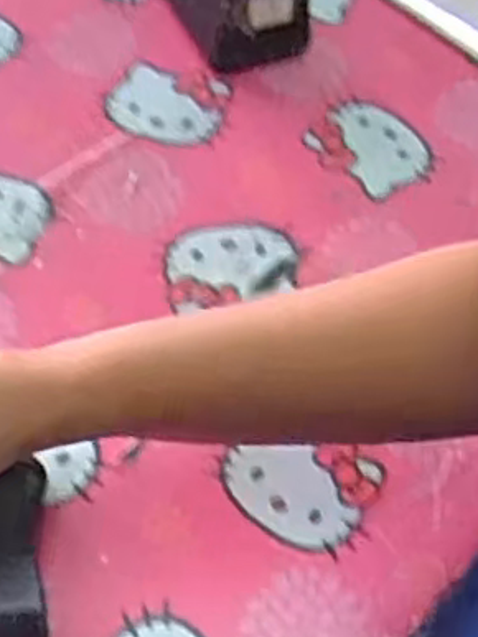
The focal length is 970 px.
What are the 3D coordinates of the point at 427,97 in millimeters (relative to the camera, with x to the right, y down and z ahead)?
(136, -159, 720)

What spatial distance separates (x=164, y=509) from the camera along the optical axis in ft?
1.680

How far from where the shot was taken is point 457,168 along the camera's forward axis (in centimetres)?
67.7

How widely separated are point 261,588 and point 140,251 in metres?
0.227

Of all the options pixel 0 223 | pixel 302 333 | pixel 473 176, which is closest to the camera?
pixel 302 333

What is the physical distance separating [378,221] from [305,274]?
7.4 centimetres

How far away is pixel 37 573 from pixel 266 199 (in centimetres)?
28.3

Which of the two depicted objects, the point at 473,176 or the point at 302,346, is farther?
the point at 473,176

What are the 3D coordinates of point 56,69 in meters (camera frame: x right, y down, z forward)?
(-0.127, -0.173, 0.678)

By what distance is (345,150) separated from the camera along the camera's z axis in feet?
2.193

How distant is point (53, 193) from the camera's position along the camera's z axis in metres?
0.624

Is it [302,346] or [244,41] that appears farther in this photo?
[244,41]

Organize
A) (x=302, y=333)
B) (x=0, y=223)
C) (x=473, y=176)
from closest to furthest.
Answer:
1. (x=302, y=333)
2. (x=0, y=223)
3. (x=473, y=176)

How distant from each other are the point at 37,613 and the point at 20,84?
37.7 centimetres

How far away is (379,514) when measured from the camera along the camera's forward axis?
0.525 meters

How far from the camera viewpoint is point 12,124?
653mm

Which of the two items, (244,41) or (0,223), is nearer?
(0,223)

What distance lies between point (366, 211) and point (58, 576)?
0.314 meters

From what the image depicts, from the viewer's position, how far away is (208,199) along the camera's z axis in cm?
62.9

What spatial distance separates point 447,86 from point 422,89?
1.8 centimetres

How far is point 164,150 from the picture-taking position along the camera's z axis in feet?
2.157

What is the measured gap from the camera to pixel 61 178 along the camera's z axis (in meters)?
0.629

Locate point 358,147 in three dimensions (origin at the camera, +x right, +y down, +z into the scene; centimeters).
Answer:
(8.1, -11.6, 67.4)
